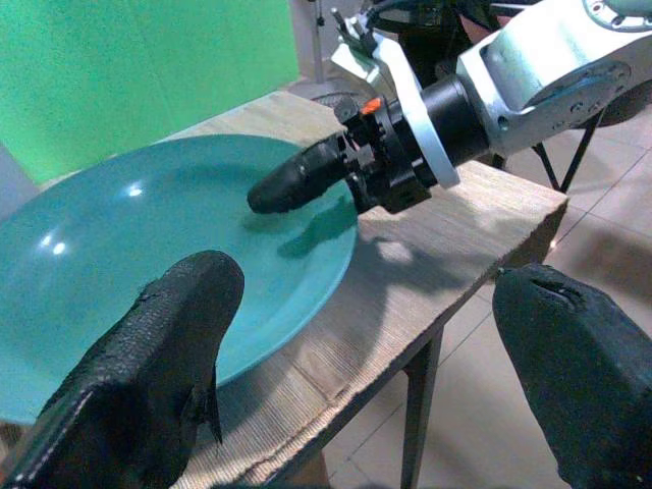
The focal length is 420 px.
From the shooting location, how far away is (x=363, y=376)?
21.1 cm

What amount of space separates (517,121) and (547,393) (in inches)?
5.94

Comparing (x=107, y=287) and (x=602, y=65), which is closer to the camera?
(x=602, y=65)

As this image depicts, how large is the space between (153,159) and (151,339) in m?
0.30

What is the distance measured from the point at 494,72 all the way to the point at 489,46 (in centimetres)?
1.4

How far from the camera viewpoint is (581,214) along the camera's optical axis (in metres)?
1.20

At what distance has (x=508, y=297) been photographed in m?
0.09

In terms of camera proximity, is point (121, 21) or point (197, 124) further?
point (197, 124)

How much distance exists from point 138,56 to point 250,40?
0.12m

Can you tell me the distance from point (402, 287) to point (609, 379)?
18.6 centimetres

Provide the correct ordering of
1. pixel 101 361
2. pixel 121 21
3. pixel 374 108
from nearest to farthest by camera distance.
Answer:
pixel 101 361
pixel 374 108
pixel 121 21

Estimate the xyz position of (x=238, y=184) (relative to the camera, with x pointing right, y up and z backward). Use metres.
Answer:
(-0.068, 0.045, -0.314)

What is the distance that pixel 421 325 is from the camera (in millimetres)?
229

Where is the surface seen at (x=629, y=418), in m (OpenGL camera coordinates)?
(0.045, -0.026, -0.062)

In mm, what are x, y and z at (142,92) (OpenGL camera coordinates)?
(-179, 146, -397)

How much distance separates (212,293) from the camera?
0.275ft

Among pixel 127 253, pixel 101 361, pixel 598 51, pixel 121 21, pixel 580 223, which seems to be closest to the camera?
pixel 101 361

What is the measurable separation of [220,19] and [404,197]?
0.31 metres

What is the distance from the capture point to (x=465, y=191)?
31.2 cm

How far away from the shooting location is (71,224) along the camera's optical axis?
0.29m

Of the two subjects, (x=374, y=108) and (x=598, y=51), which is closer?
(x=598, y=51)

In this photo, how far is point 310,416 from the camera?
0.20 m

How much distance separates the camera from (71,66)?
0.35 meters
